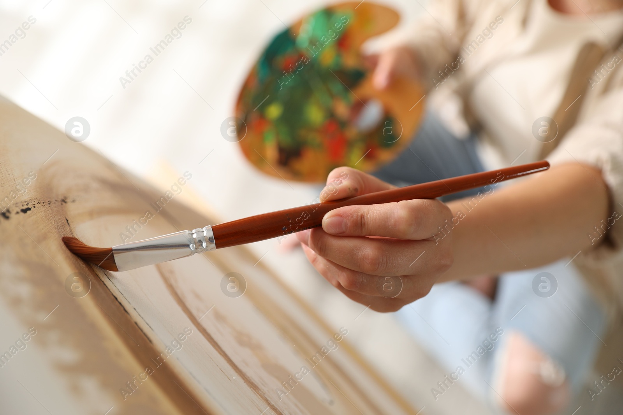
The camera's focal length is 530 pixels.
Prompt: How long is it, the metal ferrule @ (164, 249), in m? Tell me briefly.
Response: About 0.044 meters, I think.

Prompt: Distance of the metal ferrule @ (164, 249) from the lens, in m? Tell me briefly.
Response: Its depth is about 0.230 meters.

Prompt: open gripper how much for the metal ferrule @ (164, 249), in m? Tell me briefly.
Response: Around 0.011 meters, I'd say.

